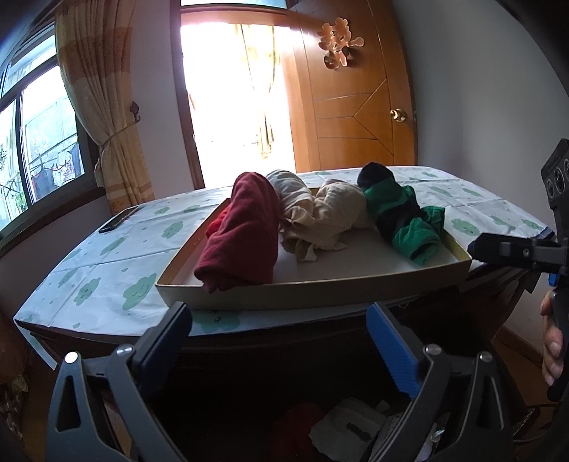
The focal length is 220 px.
Q1. For this photo, is the shallow tray at pixel 320,295 or the desk at pixel 107,284 closer to the camera?
A1. The shallow tray is the nearer one.

Q2. distance camera the dark red garment at pixel 245,231
Report lengths in m.
A2. Its depth is about 0.171m.

Q3. point 243,241 further than 0.4m from cam
Return a boolean.
A3. false

